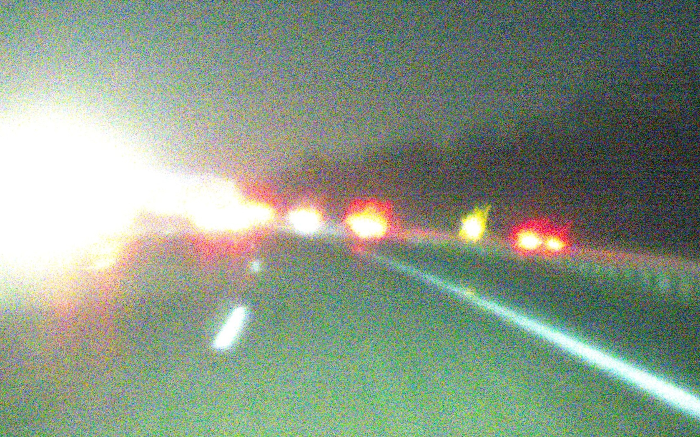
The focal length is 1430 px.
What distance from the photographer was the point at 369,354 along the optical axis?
14.4 meters

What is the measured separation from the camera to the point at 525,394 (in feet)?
38.2

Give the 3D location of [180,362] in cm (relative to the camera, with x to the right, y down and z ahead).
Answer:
(-163, 138, 1379)

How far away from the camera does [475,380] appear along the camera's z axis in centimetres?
1279

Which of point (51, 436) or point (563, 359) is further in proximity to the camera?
point (563, 359)

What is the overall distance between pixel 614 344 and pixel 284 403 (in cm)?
543

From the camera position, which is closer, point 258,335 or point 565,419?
point 565,419

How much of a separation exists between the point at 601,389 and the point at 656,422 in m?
1.99

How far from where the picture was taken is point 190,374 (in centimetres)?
1249

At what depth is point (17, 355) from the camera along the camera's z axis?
546 inches

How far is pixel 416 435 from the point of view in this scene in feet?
31.0

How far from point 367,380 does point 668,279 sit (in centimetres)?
1473

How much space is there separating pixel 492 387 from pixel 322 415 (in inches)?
75.9

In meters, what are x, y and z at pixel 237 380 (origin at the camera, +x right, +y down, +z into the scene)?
(-0.96, 1.37, 12.17)

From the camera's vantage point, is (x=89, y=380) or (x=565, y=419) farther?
(x=89, y=380)

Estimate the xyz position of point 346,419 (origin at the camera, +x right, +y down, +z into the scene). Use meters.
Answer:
(-0.03, 1.43, 10.20)

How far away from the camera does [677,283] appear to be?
25128 mm

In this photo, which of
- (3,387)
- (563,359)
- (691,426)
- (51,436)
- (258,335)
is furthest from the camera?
(258,335)

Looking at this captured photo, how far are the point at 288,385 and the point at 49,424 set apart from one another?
2685 mm

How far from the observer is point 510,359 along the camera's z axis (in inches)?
557

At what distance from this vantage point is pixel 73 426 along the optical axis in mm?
9842

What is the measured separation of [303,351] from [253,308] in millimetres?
5784

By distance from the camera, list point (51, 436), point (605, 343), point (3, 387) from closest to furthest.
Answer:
point (51, 436)
point (3, 387)
point (605, 343)
